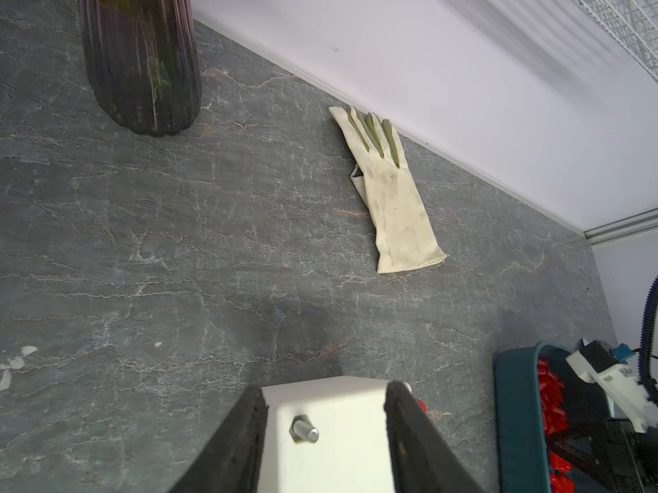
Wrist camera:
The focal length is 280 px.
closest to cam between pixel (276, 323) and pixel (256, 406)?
pixel (256, 406)
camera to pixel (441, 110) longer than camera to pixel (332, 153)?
Yes.
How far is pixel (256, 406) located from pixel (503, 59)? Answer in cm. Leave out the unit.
52.7
